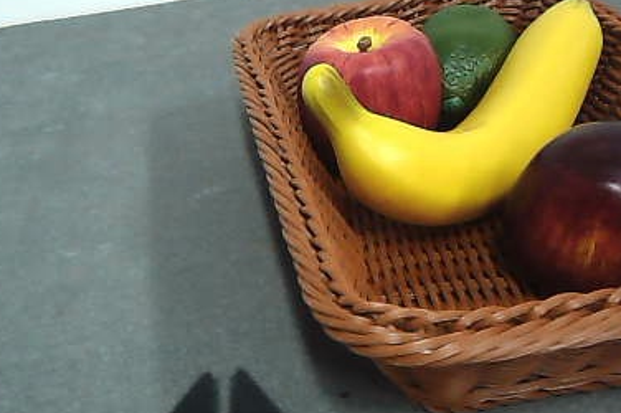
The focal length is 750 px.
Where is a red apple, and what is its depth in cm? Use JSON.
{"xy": [377, 68], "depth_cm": 33.8}
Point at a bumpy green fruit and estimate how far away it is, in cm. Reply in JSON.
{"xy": [469, 48], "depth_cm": 38.1}
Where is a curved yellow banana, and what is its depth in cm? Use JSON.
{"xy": [461, 139], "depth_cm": 31.0}
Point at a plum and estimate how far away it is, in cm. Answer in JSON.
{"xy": [597, 205], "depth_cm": 25.6}
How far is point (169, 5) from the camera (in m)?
0.70
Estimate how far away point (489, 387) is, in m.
0.24
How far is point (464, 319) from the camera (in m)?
0.21
